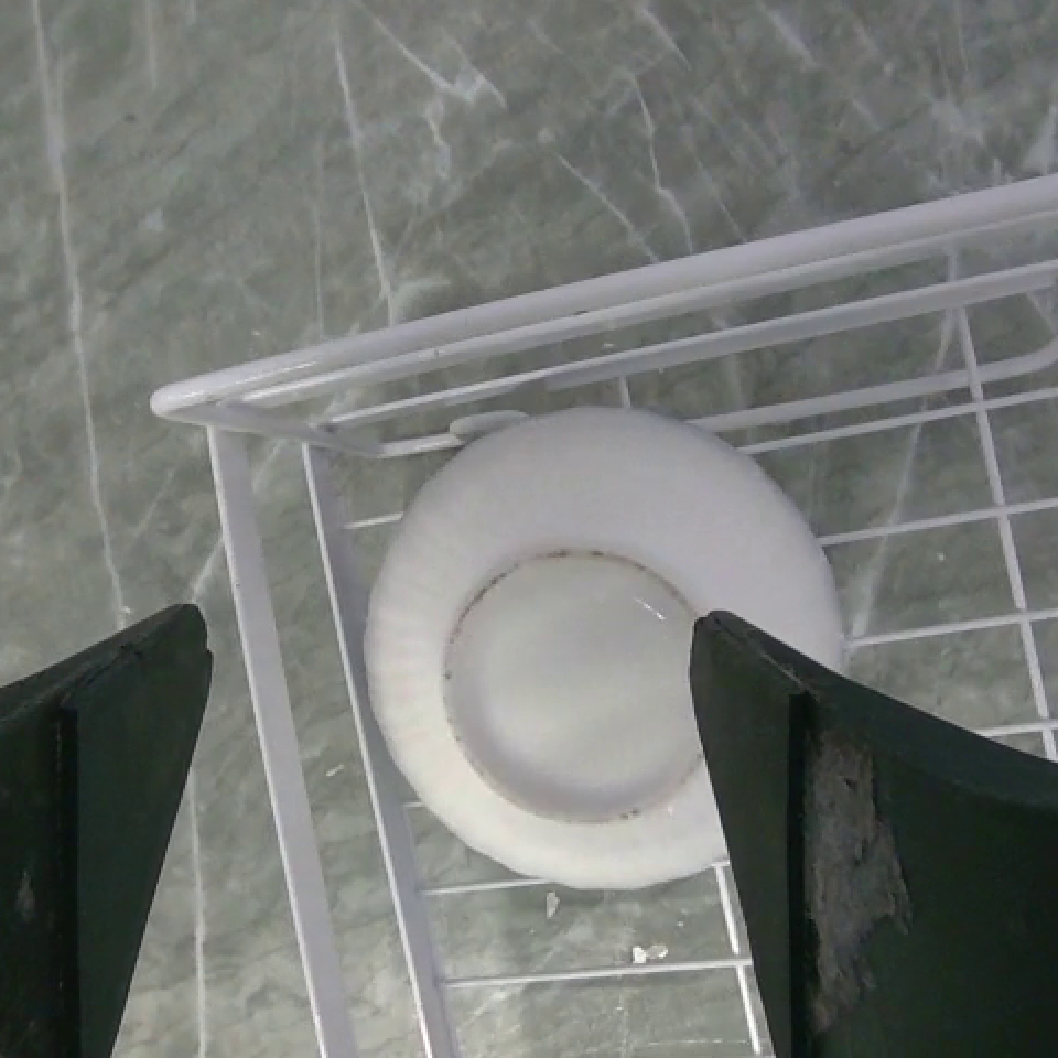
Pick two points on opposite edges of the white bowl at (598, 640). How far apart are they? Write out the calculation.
True span ≈ 10.0 cm
Opposite edges: (468, 842), (714, 440)
Apparent span = √((714 − 468)² + (842 − 440)²) = 471 px
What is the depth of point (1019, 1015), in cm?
6.8
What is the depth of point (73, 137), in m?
0.310
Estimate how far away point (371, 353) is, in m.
0.143
